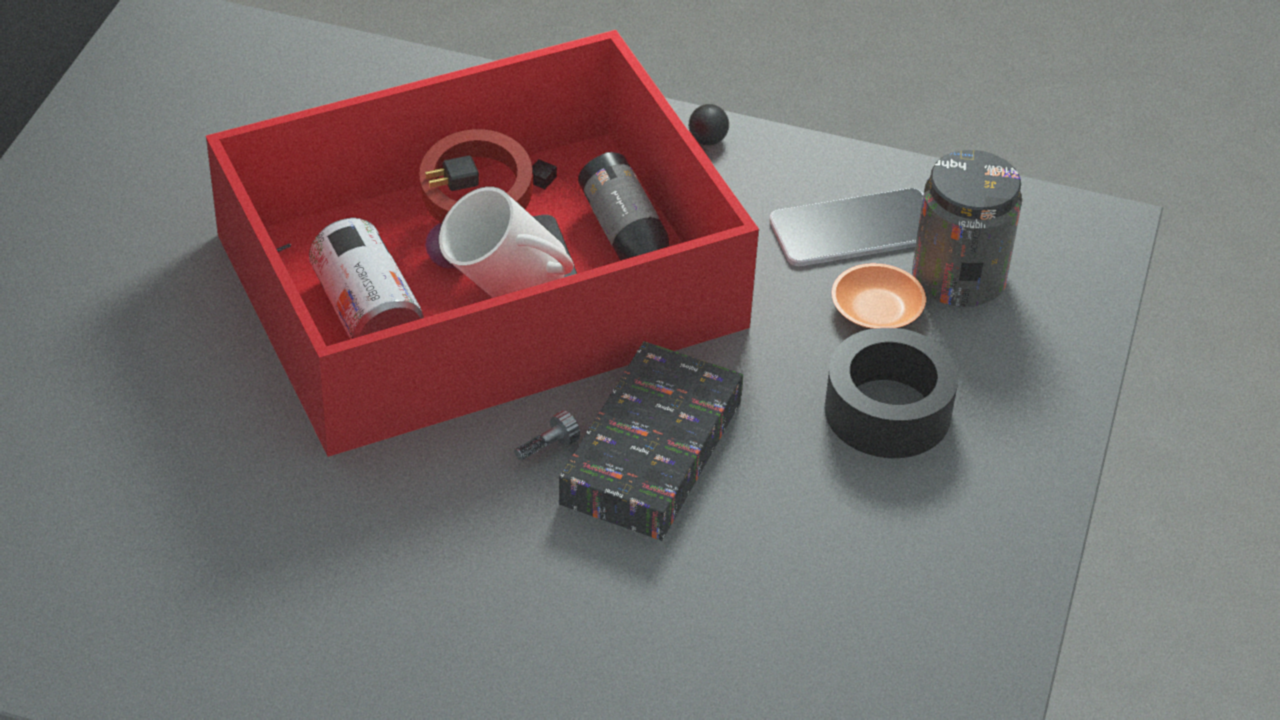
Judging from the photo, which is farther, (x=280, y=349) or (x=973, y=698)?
(x=280, y=349)

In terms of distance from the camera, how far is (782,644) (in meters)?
1.96

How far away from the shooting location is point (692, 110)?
7.932 feet

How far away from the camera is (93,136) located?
2360 millimetres

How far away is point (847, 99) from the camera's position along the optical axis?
393.2 cm

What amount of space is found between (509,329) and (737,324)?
233 millimetres

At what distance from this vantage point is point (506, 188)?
2323 millimetres

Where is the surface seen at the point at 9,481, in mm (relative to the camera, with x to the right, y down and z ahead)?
(-525, 101, 2049)

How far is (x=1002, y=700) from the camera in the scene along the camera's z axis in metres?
1.93

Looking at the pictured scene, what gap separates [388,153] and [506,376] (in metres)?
0.29

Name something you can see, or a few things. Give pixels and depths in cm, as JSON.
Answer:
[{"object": "plug", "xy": [456, 174], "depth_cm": 220.8}, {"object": "box", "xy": [651, 440], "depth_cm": 205.7}]

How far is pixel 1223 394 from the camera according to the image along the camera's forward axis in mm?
3497

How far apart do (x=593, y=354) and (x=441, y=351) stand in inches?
5.98

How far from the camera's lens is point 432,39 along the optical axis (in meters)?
4.00

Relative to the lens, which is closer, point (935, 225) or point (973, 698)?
point (973, 698)

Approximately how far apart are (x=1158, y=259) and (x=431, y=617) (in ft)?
6.57

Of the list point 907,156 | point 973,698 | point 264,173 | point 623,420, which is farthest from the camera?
point 907,156

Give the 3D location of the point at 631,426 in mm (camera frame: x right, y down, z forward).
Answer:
(-7, 56, 2068)
